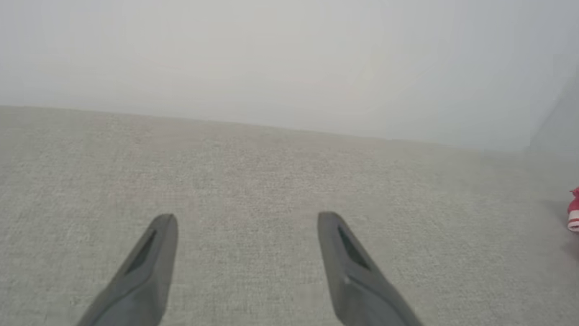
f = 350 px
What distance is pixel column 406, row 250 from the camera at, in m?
0.251 metres.

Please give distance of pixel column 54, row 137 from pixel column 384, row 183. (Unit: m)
0.288 metres.

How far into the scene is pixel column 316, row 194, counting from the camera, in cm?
28.1 centimetres.

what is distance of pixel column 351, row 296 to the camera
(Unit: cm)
8.1 centimetres.

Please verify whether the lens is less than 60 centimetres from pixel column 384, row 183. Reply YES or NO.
YES.

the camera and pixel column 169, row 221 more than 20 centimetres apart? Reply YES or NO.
NO.

